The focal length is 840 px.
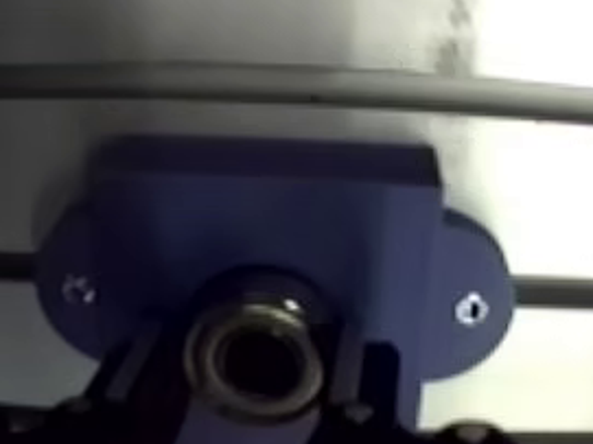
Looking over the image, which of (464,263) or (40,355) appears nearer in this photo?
(464,263)

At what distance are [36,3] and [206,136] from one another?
5.2 centimetres

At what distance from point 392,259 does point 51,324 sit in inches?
3.91

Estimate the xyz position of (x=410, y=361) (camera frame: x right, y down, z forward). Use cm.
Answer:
(2.6, 3.2, 18.8)

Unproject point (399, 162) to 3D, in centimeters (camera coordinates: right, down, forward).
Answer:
(2.2, -1.3, 18.2)

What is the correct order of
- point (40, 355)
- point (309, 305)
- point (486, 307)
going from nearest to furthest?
point (309, 305), point (486, 307), point (40, 355)

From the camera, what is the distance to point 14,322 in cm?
22.1

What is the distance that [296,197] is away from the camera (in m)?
0.174

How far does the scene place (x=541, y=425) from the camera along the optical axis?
22.3 centimetres

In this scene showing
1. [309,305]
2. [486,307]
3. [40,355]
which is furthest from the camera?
[40,355]

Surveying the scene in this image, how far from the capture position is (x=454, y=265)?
0.195 meters

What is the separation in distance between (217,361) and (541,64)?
0.097 meters

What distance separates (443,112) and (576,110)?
0.110 ft

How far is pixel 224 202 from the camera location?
0.176 m

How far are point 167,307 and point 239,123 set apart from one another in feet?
0.147

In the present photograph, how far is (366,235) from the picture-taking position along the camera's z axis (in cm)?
17.6

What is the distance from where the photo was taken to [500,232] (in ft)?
0.658

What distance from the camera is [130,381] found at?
151 millimetres

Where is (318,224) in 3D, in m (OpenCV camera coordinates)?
(0.005, 0.000, 0.176)

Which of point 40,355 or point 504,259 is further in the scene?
point 40,355

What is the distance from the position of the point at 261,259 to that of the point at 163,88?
0.162 feet

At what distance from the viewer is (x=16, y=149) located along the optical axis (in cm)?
20.0
